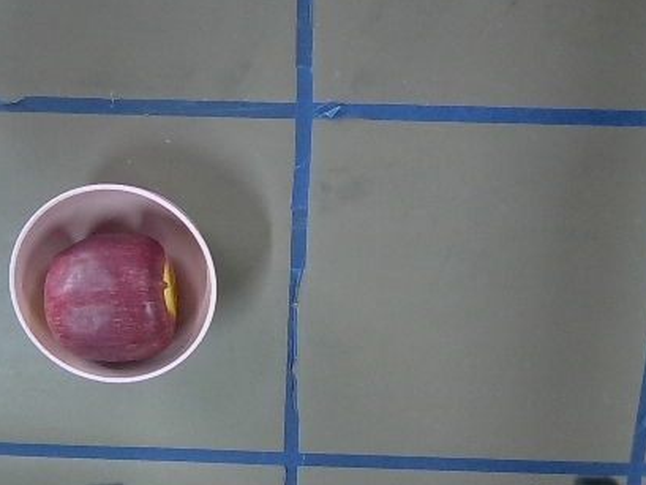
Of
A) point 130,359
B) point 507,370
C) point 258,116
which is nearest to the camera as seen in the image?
point 130,359

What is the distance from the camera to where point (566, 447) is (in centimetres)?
50.5

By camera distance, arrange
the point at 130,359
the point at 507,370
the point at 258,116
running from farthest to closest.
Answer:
the point at 507,370
the point at 258,116
the point at 130,359

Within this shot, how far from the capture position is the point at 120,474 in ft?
1.653

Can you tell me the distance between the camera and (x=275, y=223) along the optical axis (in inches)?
18.28

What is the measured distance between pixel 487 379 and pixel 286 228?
167mm

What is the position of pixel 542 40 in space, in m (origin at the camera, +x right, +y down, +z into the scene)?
(0.130, -0.120, 0.442)

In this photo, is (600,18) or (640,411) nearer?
(600,18)

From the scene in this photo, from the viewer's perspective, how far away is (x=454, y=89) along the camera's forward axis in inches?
17.60

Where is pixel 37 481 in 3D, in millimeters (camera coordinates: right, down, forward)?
(-199, 166, 504)

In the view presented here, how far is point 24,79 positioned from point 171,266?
14.5 cm

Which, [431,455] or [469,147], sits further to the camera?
[431,455]

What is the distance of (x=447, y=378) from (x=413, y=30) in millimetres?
224

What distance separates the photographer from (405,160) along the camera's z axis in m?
0.456

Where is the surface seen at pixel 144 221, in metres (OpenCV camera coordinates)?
(-0.111, -0.013, 0.452)

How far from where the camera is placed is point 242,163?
0.455 metres

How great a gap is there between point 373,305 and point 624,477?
0.697ft

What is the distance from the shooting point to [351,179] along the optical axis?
45.9 centimetres

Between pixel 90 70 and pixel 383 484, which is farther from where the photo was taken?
pixel 383 484

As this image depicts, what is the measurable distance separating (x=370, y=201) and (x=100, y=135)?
0.568 ft

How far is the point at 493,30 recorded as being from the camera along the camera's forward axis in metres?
0.440

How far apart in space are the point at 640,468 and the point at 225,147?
13.90 inches

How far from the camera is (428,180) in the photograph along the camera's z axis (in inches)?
18.11
